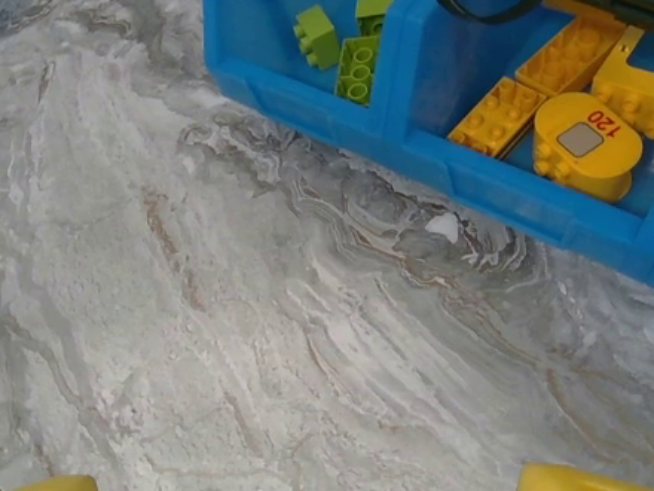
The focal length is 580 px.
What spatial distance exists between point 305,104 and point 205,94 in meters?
0.141

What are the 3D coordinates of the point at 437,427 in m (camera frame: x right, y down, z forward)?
(0.058, 0.097, 0.305)

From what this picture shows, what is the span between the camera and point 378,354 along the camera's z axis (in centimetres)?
33.3

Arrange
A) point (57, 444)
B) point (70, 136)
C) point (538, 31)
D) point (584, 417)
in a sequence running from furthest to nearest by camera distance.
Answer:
point (70, 136) → point (538, 31) → point (57, 444) → point (584, 417)

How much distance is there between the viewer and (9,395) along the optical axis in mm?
382

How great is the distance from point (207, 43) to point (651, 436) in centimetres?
34.7

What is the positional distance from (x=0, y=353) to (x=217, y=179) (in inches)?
7.88

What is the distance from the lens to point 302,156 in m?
0.416

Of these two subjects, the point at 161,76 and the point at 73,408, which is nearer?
the point at 73,408

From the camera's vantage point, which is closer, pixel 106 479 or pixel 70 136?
pixel 106 479

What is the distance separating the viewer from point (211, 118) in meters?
0.459

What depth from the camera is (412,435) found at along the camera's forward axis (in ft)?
1.005

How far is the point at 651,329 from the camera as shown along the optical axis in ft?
0.995

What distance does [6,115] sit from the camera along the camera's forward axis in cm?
53.1

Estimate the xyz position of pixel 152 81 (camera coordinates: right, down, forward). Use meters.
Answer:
(-0.150, -0.141, 0.499)

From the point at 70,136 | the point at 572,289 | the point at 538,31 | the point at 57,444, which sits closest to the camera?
the point at 572,289

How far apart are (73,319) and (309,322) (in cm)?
17.4

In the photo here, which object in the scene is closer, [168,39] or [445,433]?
[445,433]

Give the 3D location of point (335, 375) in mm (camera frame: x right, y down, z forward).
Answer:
(5, 75, 333)

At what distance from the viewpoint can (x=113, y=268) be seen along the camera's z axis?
1.350ft

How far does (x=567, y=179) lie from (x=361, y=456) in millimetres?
190

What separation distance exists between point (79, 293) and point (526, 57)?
0.349 metres

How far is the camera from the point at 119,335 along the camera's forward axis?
0.383m
